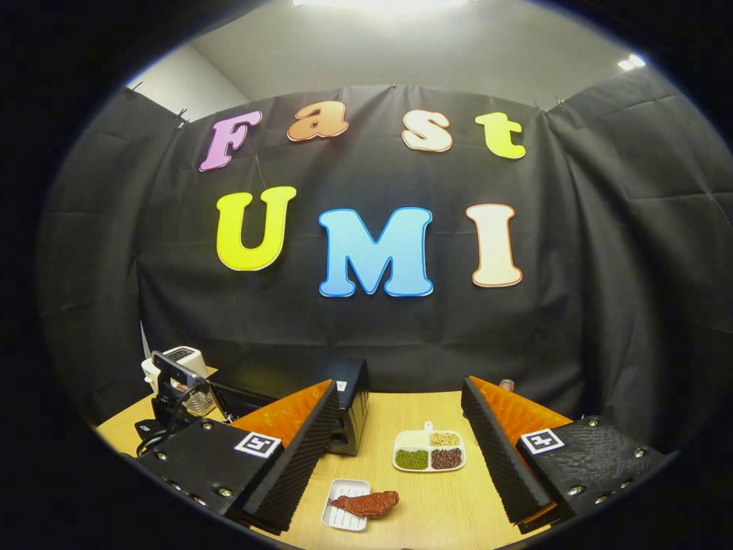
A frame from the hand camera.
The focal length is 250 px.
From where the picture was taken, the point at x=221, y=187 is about 74.7 cm away.
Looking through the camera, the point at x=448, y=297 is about 69.9 cm away.
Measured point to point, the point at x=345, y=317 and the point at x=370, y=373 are 21.7 cm apart.
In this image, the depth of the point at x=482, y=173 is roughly 69.9 cm.
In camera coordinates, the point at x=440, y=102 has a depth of 71.5 cm.
